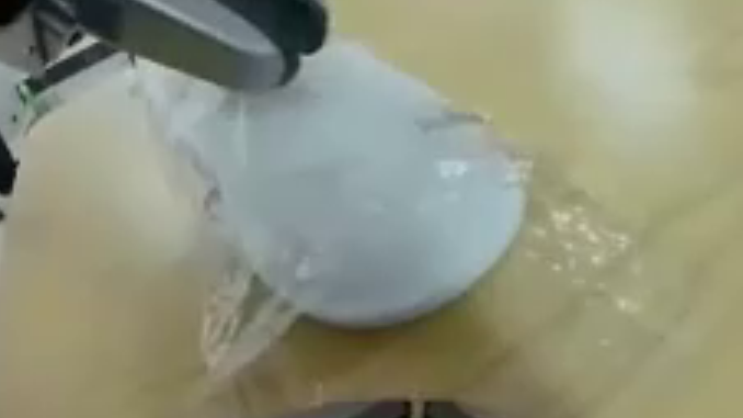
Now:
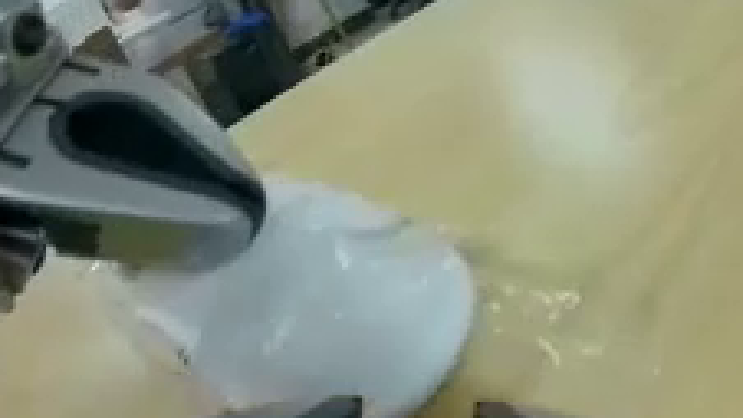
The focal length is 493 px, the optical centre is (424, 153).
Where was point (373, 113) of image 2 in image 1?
[436, 11]
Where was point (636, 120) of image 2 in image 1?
[717, 75]
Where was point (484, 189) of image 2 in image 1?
[546, 109]
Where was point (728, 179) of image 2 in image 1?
out of view
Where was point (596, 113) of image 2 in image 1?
[676, 59]
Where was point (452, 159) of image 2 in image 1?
[514, 72]
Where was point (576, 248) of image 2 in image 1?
[635, 190]
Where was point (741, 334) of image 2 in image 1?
out of view
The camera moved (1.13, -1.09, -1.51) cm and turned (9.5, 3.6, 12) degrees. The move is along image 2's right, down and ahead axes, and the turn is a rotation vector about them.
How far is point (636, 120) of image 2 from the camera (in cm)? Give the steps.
In image 1: (717, 75)
Lens distortion: too large to triangulate
Estimated depth ≈ 25.9 cm
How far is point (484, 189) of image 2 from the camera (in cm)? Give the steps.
In image 1: (546, 109)
Lens distortion: small
With the camera's turn undone = (546, 109) rotated by (-9.5, -3.6, -12) degrees = (510, 170)
Parallax in x = 510 − 484 = 26 px
Pixels from centre = 510 − 424 = 86 px
Depth = (focal length × move right − pixels from centre × move ahead) ÷ parallax = (493 × 1.13 − 86 × (-1.51)) ÷ 26 = (557.09 − (-129.86)) ÷ 26 = 686.95 ÷ 26 = 26.4 cm
